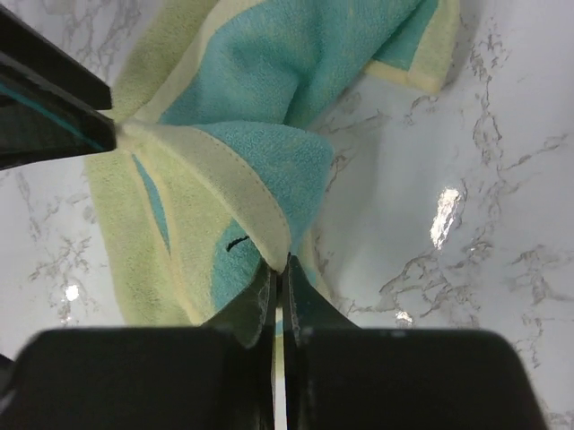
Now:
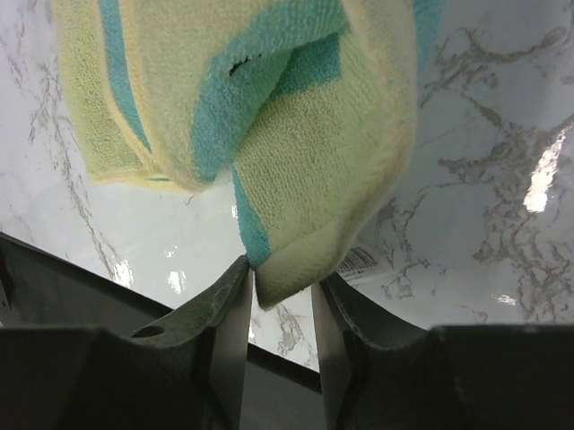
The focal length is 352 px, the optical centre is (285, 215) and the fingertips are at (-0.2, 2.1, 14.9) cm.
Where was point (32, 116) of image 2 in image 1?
[41, 264]
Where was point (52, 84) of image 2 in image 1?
[72, 254]
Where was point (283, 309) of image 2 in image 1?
out of view
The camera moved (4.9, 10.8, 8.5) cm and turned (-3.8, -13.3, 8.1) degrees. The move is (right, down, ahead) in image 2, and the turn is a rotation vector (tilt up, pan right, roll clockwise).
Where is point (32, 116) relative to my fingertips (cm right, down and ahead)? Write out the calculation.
In image 1: (41, 264)
Lens distortion: small
Corrected for the turn = (41, 264) rotated by (3.8, 13.3, -8.1) degrees = (154, 260)
Parallax in y = 260 - 116 = 144 px
Pixels from centre = 260 - 215 = 45 px
Depth = (focal length * move down - pixels from centre * move ahead) / parallax = (352 * 10.8 - 45 * 8.5) / 144 = (3801.6 - 382.5) / 144 = 3419.1 / 144 = 23.7 cm
Right of the camera ≈ -17.2 cm
Down from the camera ≈ -6.9 cm
From the fingertips = (right, down, depth) - fingertips = (-17.2, -6.9, 23.7) - (-0.2, 2.1, 14.9) = (-17.0, -9.0, 8.8) cm
Would the fingertips close on that exact spot? no
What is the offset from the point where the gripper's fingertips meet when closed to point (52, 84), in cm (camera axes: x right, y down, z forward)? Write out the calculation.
In image 1: (72, 254)
Lens distortion: small
Corrected for the turn = (72, 254) rotated by (3.8, 13.3, -8.1) degrees = (177, 249)
Parallax in y = 249 - 84 = 165 px
Pixels from centre = 249 - 215 = 34 px
Depth = (focal length * move down - pixels from centre * move ahead) / parallax = (352 * 10.8 - 34 * 8.5) / 165 = (3801.6 - 289) / 165 = 3512.6 / 165 = 21.3 cm
Right of the camera ≈ -14.3 cm
Down from the camera ≈ -8.1 cm
From the fingertips = (right, down, depth) - fingertips = (-14.3, -8.1, 21.3) - (-0.2, 2.1, 14.9) = (-14.1, -10.2, 6.4) cm
Would the fingertips close on that exact spot? no
